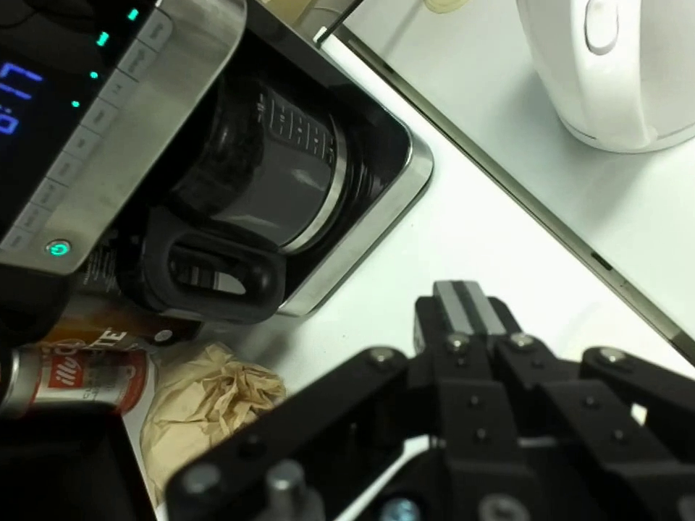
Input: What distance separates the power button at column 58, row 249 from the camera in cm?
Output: ~28.8 centimeters
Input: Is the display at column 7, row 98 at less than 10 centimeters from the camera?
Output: No
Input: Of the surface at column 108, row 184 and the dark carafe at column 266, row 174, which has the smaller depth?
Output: The surface at column 108, row 184
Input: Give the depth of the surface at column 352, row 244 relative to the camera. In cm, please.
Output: ~44.7 centimeters
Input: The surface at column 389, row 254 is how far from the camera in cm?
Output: ~48.4 centimeters
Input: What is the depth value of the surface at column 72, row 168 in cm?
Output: ~25.9 centimeters
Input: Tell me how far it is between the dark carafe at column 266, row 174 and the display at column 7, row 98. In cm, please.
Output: ~16.4 centimeters
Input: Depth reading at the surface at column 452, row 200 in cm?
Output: ~45.9 centimeters
